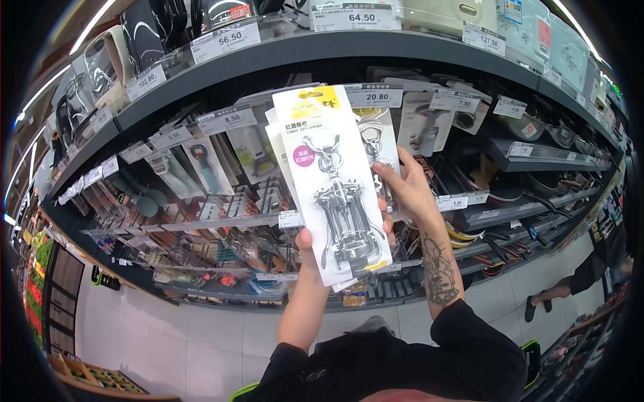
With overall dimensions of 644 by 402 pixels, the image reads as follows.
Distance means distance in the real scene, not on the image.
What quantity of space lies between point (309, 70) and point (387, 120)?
344 millimetres

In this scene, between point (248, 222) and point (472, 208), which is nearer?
point (248, 222)

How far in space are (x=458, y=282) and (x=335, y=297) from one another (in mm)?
1111

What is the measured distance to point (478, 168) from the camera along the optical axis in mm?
606

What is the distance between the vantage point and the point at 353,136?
0.23 m

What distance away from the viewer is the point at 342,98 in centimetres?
23.0

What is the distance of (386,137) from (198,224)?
1.667 ft

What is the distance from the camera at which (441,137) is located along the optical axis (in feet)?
1.37

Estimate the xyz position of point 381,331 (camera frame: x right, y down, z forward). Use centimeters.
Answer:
(21.2, 45.9, 62.7)

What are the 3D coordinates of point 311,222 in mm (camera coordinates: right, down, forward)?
(-13, 20, 228)

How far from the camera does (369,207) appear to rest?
23.6cm

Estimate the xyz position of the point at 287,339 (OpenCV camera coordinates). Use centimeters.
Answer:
(-7.2, 27.0, 34.6)

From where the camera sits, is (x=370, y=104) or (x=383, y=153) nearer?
(x=370, y=104)

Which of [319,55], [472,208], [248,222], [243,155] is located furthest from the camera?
[472,208]

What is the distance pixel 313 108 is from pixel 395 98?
136mm

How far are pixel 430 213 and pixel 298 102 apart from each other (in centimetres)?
25.1

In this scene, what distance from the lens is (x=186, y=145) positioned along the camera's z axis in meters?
0.38

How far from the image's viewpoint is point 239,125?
29.3 cm

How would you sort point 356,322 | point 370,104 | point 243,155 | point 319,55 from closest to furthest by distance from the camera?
point 319,55, point 370,104, point 243,155, point 356,322

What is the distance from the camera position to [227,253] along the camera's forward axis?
87.5cm

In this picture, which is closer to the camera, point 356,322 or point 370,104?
point 370,104

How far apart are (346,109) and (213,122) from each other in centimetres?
20.7

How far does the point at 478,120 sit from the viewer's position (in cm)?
40.5
